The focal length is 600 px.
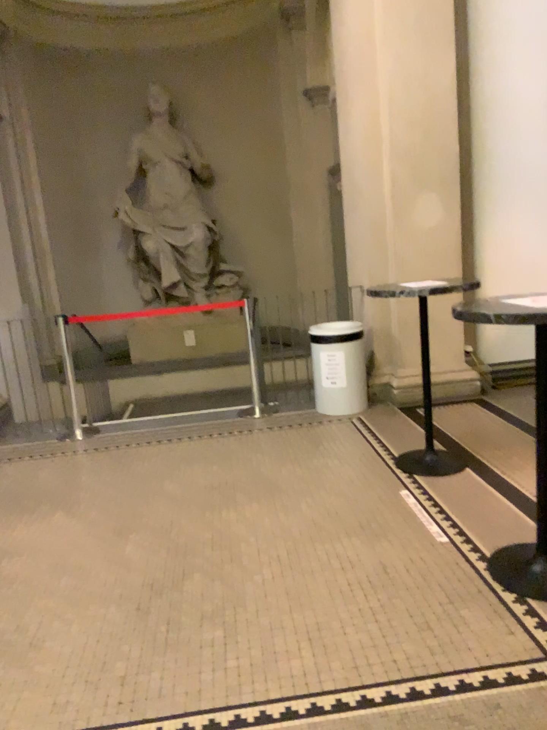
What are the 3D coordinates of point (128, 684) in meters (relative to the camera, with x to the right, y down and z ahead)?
(-0.49, 1.12, 2.05)

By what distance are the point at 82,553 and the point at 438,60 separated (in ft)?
14.0

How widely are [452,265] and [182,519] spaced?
3.07 meters

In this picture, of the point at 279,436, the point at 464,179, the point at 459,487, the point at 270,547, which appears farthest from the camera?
the point at 464,179

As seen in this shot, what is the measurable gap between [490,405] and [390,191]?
1.89m

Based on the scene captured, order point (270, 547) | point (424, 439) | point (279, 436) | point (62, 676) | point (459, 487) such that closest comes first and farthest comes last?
point (62, 676), point (270, 547), point (459, 487), point (424, 439), point (279, 436)

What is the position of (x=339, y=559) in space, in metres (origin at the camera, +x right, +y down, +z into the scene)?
(0.30, 0.92, 2.73)

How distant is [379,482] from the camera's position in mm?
3545

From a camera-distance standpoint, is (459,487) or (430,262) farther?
(430,262)

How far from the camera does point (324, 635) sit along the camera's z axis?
2.20 m

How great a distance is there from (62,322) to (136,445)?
120cm

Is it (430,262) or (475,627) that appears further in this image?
(430,262)

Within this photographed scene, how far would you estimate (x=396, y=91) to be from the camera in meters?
4.73

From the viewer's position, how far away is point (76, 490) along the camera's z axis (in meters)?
3.84

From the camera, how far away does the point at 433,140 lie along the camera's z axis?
15.5 feet

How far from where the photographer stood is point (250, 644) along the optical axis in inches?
86.2

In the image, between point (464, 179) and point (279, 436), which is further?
point (464, 179)

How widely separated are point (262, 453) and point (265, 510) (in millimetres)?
941

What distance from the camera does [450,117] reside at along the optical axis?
4.70m

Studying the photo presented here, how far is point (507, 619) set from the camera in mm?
2193

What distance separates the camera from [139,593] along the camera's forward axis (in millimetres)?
2598

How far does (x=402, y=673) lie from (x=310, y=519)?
121 centimetres

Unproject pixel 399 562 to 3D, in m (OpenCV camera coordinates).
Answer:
(0.56, 0.91, 2.66)
